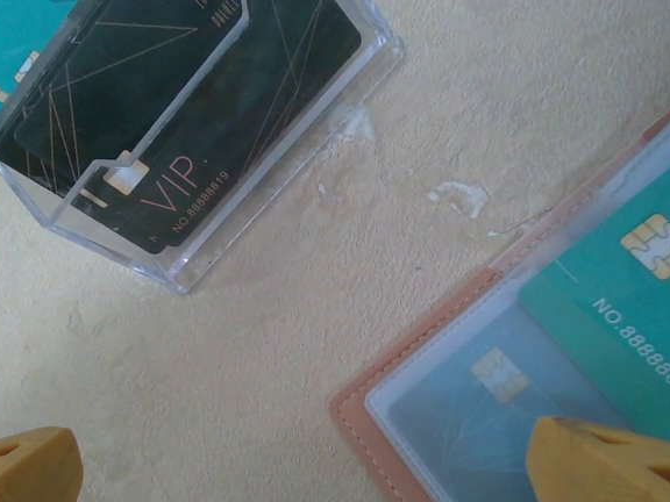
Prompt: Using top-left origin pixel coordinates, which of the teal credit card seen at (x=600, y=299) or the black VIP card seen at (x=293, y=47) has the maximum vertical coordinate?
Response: the teal credit card

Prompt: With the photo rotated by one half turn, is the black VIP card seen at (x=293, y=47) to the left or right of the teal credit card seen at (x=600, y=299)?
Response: right

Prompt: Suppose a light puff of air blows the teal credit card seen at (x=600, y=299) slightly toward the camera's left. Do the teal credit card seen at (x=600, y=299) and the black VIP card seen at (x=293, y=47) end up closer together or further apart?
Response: closer together

